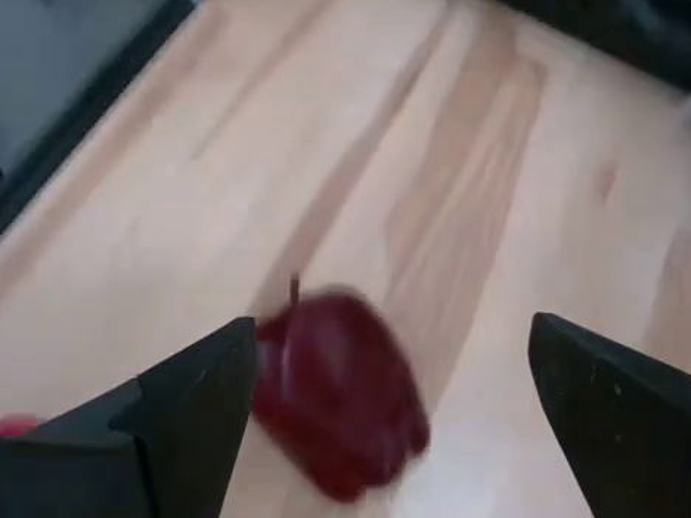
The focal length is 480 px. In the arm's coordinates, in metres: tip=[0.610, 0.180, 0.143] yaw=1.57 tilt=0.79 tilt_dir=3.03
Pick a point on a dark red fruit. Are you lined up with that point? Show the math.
Dark red fruit: pixel (338, 388)
Going straight down, the gripper lands at: (344, 397)
Offset right in the picture ≈ -0.002 m
Offset up in the picture ≈ 0.003 m
Picture right, in the arm's axes = (cos(yaw), sin(yaw)) = (cos(1.57), sin(1.57)) = (0.001, 1.000)
Picture up, in the arm's axes = (-sin(yaw), cos(yaw)) = (-1.000, 0.001)
Move = offset right × picture right + offset up × picture up = -0.002 × (0.001, 1.000) + 0.003 × (-1.000, 0.001) = (-0.003, -0.002) m
Target = tip + move = (0.610, 0.180) + (-0.003, -0.002) = (0.607, 0.178) m
Length of the move = √((-0.003)² + (-0.002)²) = 0.004 m
Lined up (within 0.02 m)? 0.004 < 0.02, so yes
